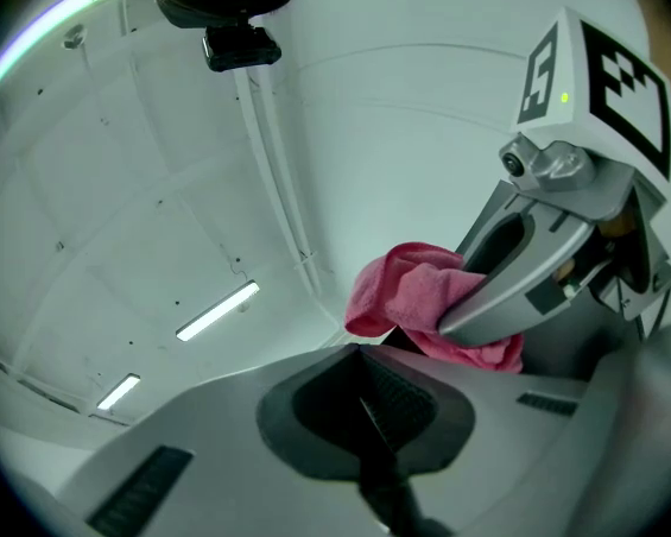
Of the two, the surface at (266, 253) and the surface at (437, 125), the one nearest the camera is the surface at (437, 125).
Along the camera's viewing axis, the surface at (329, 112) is 105 centimeters out.
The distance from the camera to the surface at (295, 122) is 142 centimeters.
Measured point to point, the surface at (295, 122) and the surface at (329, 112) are 56 centimeters apart.
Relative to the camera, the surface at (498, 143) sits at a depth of 47 centimeters.
